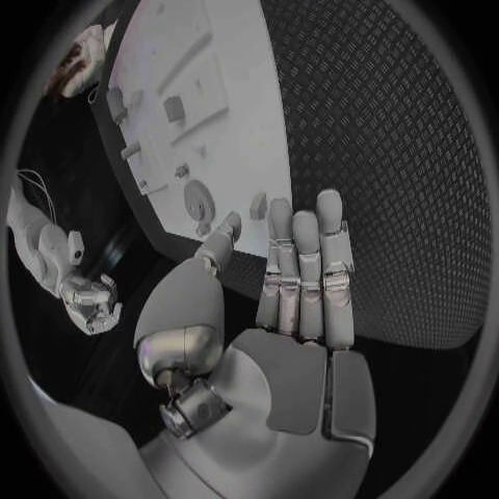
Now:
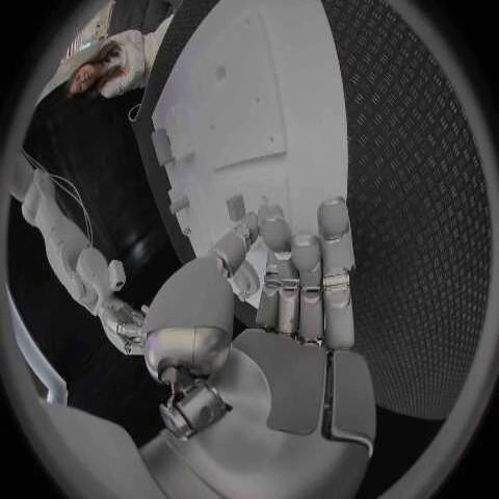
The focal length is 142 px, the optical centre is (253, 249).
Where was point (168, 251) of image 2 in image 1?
[141, 241]
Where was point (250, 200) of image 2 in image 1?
[187, 97]
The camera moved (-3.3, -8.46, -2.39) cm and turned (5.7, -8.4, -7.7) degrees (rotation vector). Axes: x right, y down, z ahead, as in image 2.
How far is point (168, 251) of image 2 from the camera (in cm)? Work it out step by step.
Same point in image 1: (141, 241)
Lens distortion: too large to triangulate
Depth by eye: about 128.7 cm
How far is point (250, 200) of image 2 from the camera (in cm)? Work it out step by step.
Same point in image 1: (187, 97)
Lens distortion: too large to triangulate
Depth by eye: about 15.6 cm
